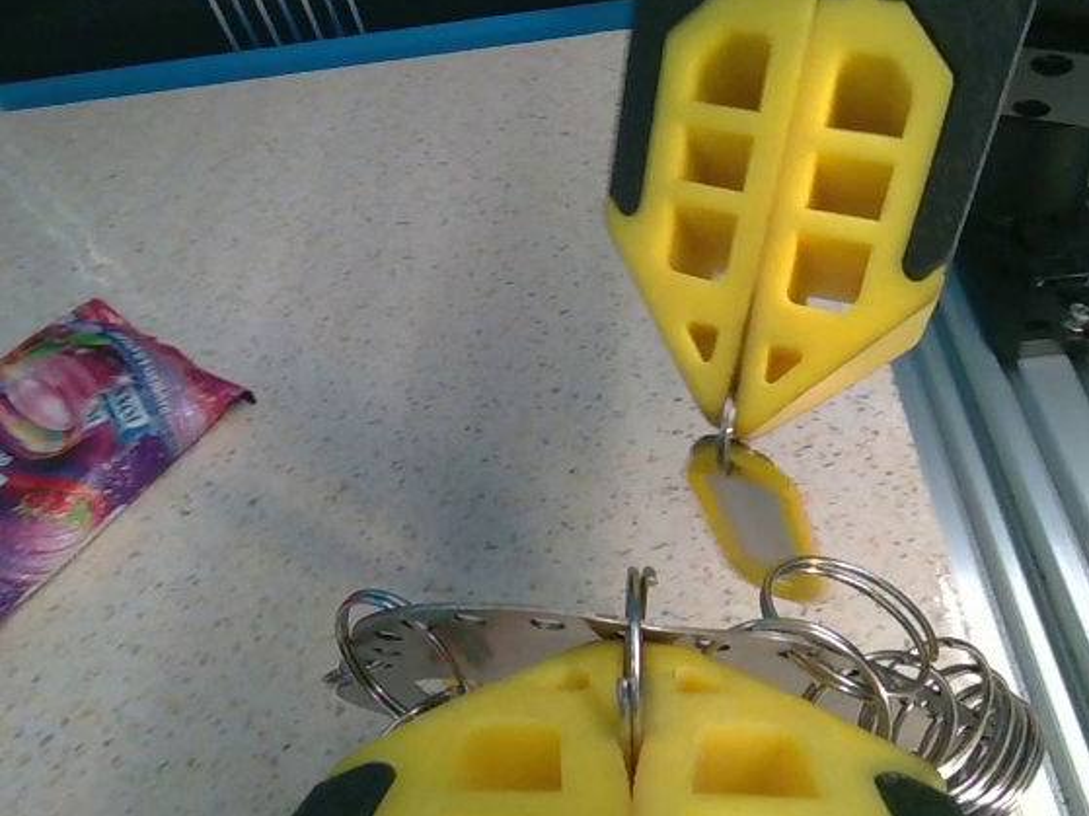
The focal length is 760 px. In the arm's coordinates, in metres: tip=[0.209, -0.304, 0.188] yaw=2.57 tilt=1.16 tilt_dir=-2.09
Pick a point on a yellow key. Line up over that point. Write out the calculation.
Yellow key: pixel (745, 513)
Going straight down, the gripper lands: below the picture
Error right in the picture ≈ 0.017 m
Error up in the picture ≈ 0.037 m
Picture right, in the arm's axes = (cos(yaw), sin(yaw)) = (cos(2.57), sin(2.57)) = (-0.841, 0.541)
Picture up, in the arm's axes = (-sin(yaw), cos(yaw)) = (-0.541, -0.841)
Move = error right × picture right + error up × picture up = 0.017 × (-0.841, 0.541) + 0.037 × (-0.541, -0.841) = (-0.034, -0.022) m
Goal = tip + move = (0.209, -0.304) + (-0.034, -0.022) = (0.175, -0.326) m
Length of the move = √((-0.034)² + (-0.022)²) = 0.040 m
Lined up before moving (within 0.02 m)? 0.040 ≥ 0.02, so no
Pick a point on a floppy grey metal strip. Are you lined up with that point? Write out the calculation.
Floppy grey metal strip: pixel (507, 630)
Going straight down, the gripper lands: below the picture
Error right in the picture ≈ -0.018 m
Error up in the picture ≈ 0.010 m
Picture right, in the arm's axes = (cos(yaw), sin(yaw)) = (cos(2.57), sin(2.57)) = (-0.841, 0.541)
Picture up, in the arm's axes = (-sin(yaw), cos(yaw)) = (-0.541, -0.841)
Move = error right × picture right + error up × picture up = -0.018 × (-0.841, 0.541) + 0.010 × (-0.541, -0.841) = (0.010, -0.018) m
Goal = tip + move = (0.209, -0.304) + (0.010, -0.018) = (0.219, -0.322) m
Length of the move = √(0.010² + (-0.018)²) = 0.021 m
Lined up (within 0.02 m)? 0.021 ≥ 0.02, so no
